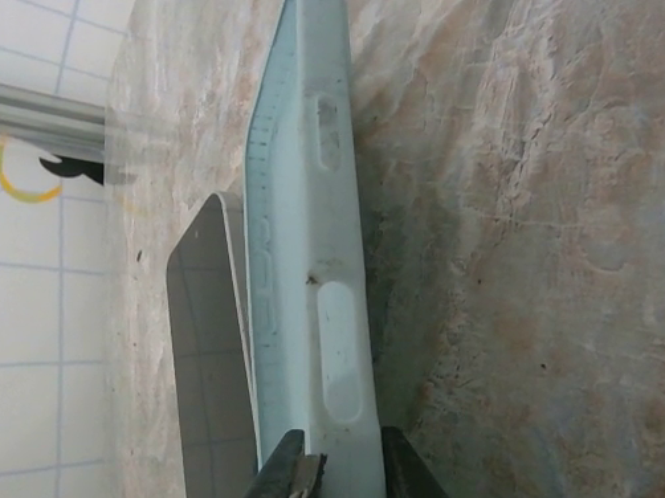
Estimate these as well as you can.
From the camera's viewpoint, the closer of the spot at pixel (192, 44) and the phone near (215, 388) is the phone near (215, 388).
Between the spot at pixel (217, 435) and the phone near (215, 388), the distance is 0.016 m.
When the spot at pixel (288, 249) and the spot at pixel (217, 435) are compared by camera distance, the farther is the spot at pixel (217, 435).
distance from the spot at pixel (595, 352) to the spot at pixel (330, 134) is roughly 0.059 m
